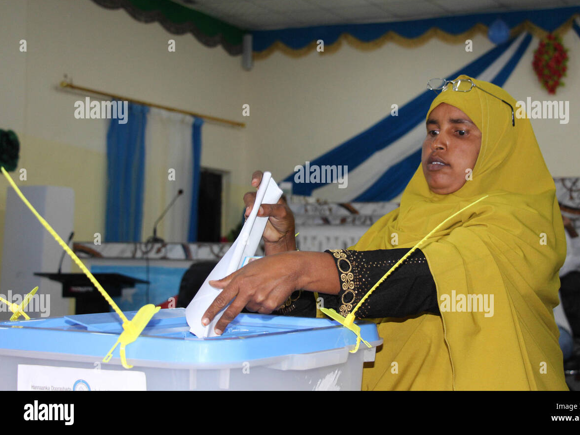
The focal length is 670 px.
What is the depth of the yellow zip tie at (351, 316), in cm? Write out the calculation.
Opposite edges: (315, 299), (488, 196)
Actual span ≈ 24.0 cm
Span in pixels = √((488 − 315)² + (299 − 196)²) = 201 px
Distance = focal length × actual span ÷ span in pixels = 670 × 24.0 ÷ 201 = 80.0 cm
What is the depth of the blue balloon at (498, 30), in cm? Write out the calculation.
Opposite edges: (498, 19), (498, 44)
Actual span ≈ 24.9 cm
Span in pixels = 44 − 19 = 25 px
Distance = focal length × actual span ÷ span in pixels = 670 × 24.9 ÷ 25 = 667.3 cm
